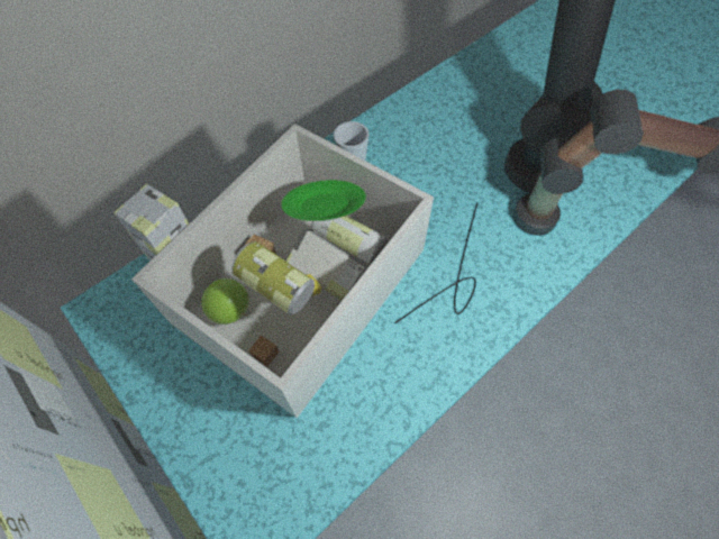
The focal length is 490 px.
Q: Judging from the image, how far is the can at (352, 237) from the surface at (354, 192)?
A: 9.4 cm.
Q: Please verify whether the lens is less than 200 cm from the surface at (373, 139). Return a boolean.
A: True
Q: Depth of the block at (264, 350) from the viewer?
A: 83.7 cm.
Q: what is distance of the can at (352, 237) to the camera
A: 83.0 cm.
Q: Is the distance from the camera to the box at (327, 263) smaller than the distance from the camera to the surface at (85, 116)? Return a boolean.
A: True
